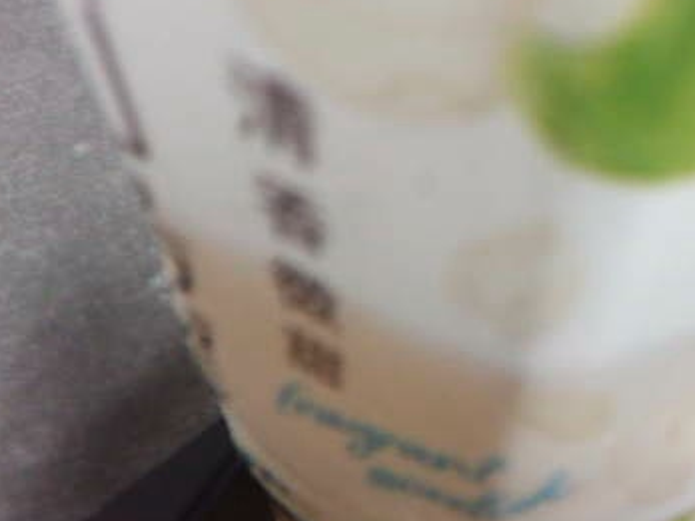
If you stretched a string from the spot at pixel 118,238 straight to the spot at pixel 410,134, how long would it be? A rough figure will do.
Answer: 18 centimeters
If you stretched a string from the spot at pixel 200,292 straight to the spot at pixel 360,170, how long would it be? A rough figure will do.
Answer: 2 centimeters
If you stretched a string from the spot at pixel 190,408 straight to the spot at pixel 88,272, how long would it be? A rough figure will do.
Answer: 4 centimeters
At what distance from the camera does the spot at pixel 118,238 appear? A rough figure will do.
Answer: 21 centimeters
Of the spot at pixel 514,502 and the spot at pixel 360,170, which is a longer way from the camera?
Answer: The spot at pixel 514,502
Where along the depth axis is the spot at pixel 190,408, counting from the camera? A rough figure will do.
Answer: 19 centimeters
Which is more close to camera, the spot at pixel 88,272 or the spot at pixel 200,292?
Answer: The spot at pixel 200,292
